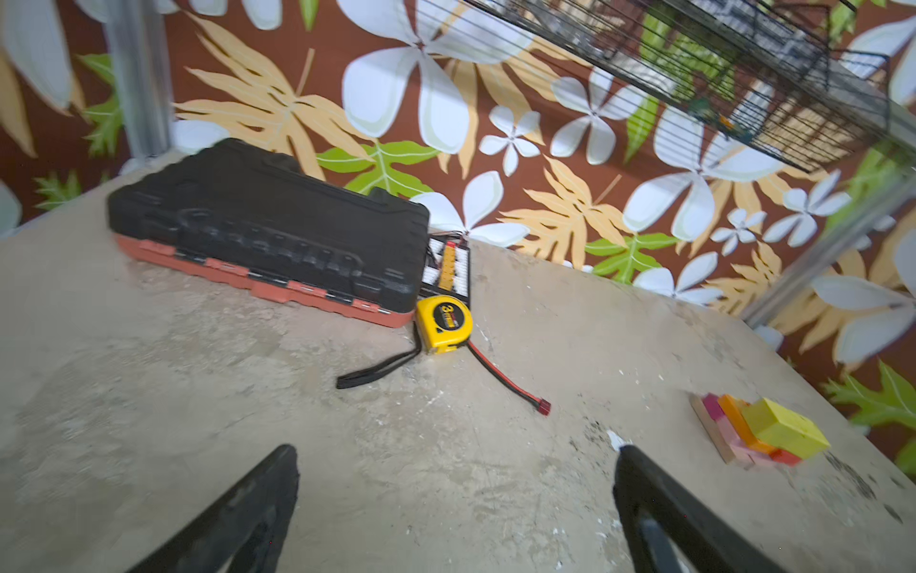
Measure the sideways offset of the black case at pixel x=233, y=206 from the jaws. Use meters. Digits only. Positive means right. -0.206
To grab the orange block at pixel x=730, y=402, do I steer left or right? right
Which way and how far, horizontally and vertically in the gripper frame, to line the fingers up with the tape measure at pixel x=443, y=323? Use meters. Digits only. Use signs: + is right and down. -0.009, 0.097
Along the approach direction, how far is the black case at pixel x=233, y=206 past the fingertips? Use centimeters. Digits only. 24.1
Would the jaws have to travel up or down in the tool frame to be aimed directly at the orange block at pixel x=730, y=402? down
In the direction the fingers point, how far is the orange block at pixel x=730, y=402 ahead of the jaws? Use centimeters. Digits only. 21.4
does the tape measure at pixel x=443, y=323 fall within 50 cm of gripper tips Yep
